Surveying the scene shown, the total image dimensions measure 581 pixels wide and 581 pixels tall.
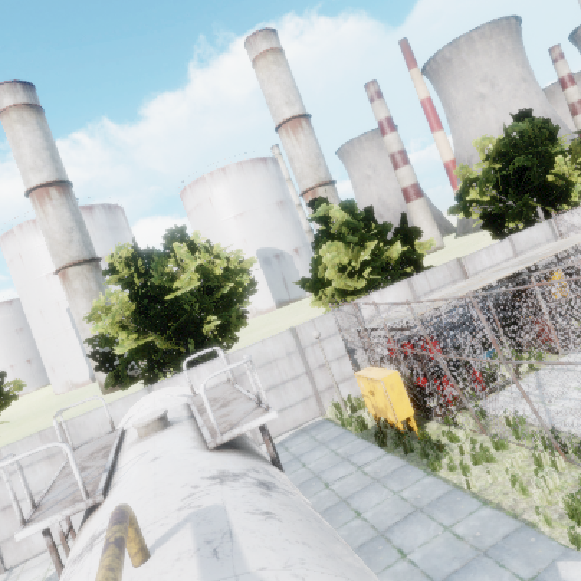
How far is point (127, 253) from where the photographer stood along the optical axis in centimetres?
2230

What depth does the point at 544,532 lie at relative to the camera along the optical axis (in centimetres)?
807

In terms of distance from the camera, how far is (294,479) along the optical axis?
1393 cm

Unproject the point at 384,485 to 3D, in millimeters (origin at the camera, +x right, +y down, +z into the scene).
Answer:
(2336, 4797, 11622)

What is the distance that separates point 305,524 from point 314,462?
1112 cm

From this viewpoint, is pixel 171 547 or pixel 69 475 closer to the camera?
pixel 171 547

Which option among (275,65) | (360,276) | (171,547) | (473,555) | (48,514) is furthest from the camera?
(275,65)

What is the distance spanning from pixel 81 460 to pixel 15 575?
34.8 ft

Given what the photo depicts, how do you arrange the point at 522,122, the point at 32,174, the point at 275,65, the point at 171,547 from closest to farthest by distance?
the point at 171,547, the point at 522,122, the point at 32,174, the point at 275,65

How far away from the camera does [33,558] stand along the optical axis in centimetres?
1559

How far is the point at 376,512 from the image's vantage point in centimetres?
1059

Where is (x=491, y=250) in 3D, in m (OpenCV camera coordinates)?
(9.43, -1.89, 21.48)

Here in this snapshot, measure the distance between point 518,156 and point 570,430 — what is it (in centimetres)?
2097

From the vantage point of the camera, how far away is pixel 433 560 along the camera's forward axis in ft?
27.7

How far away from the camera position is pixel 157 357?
19807mm

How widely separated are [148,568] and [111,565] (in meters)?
0.96

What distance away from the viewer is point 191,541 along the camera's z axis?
3481 mm

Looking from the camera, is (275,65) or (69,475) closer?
(69,475)

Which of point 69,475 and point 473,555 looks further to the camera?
point 473,555

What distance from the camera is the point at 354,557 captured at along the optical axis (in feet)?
12.8

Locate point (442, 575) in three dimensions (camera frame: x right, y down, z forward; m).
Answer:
(2.57, 4.81, 8.02)

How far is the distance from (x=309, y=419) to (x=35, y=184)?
55.1 meters

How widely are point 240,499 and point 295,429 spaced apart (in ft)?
47.8
